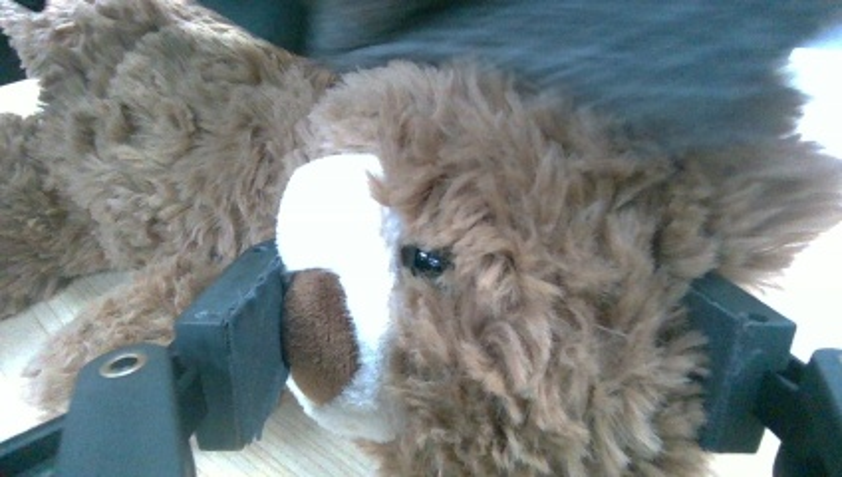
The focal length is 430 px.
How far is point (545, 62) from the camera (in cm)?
7.5
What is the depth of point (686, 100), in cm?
7.0
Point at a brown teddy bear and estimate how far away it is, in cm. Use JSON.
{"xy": [499, 233], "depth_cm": 7.1}
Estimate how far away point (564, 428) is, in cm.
6.7
